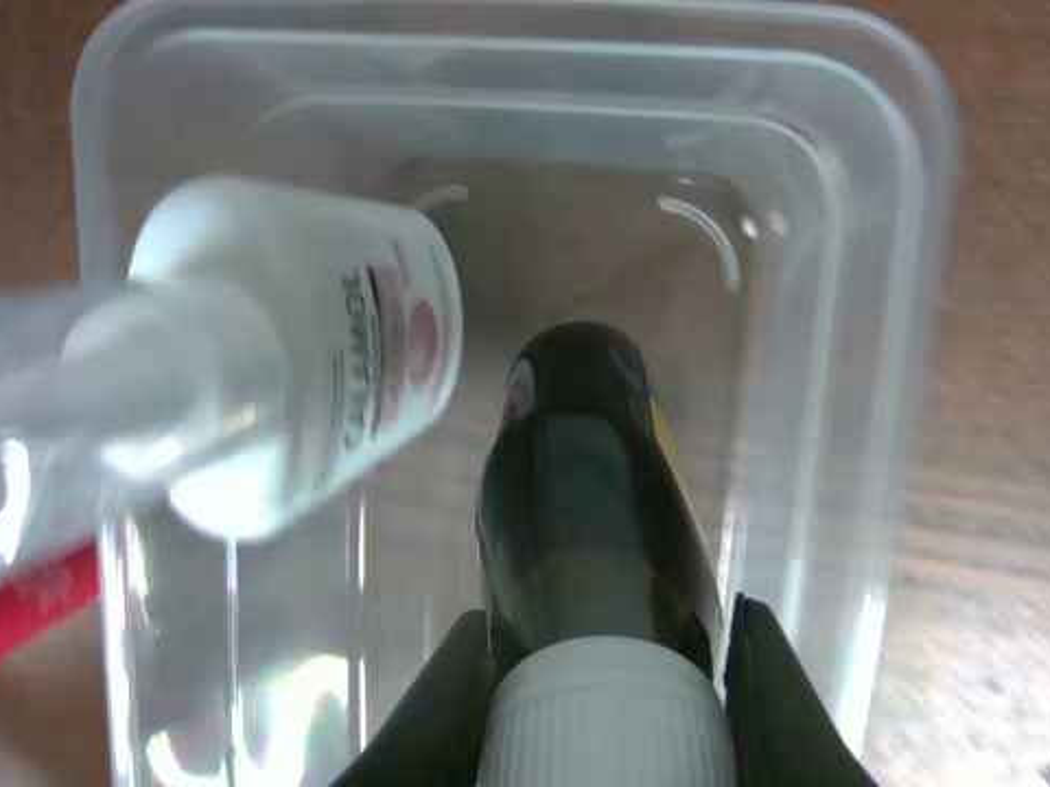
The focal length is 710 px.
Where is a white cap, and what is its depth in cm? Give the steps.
Position in the image: (609, 718)
Opposite edges: (491, 711), (722, 711)
Apparent size = 722 - 491 = 231 px
Physical size ≈ 2.6 cm
Distance = focal length · physical size / apparent size = 710 · 2.6 / 231 = 8.0 cm
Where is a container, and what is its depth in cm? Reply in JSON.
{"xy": [672, 160], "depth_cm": 19.7}
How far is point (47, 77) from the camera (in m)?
0.215
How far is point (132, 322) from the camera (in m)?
0.094
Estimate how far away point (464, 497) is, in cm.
22.2
